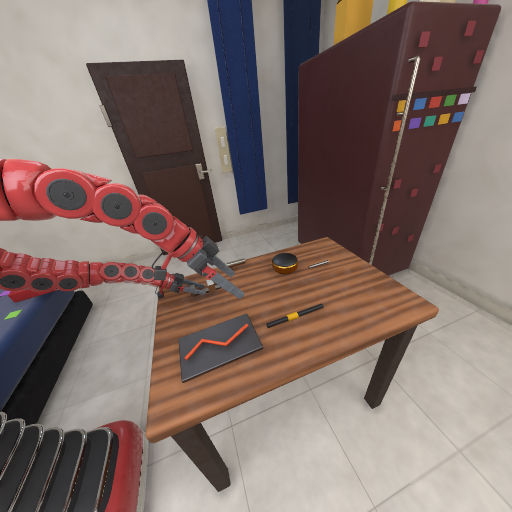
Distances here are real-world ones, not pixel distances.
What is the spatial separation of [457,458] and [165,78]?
3.45 meters

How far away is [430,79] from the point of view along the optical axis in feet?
3.98

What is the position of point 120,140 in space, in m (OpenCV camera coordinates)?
(-1.432, -1.221, 2.169)

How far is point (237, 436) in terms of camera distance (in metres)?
1.11

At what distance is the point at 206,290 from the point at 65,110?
8.322ft

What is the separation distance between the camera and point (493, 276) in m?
1.54

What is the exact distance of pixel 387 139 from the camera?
1309 mm

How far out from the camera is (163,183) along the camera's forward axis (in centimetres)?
246.9

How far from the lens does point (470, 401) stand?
1136 millimetres

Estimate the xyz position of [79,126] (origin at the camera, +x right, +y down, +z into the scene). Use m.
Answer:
(-1.811, -1.329, 2.105)

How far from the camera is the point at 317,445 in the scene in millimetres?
1048

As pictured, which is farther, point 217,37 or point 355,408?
point 217,37

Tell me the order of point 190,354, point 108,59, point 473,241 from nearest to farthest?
point 190,354, point 473,241, point 108,59

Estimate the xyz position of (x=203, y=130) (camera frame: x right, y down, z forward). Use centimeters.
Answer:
(-63.4, -151.6, 247.8)

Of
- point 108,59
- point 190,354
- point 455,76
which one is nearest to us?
point 190,354

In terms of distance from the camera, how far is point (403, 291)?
0.82 m

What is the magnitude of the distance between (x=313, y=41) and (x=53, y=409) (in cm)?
404.8

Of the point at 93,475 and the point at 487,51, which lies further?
the point at 487,51

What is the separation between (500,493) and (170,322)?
1.55m

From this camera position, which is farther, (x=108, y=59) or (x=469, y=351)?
(x=108, y=59)

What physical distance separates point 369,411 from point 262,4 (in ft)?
12.02

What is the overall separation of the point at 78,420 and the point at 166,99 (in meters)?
2.77

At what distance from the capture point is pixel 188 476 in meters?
1.00
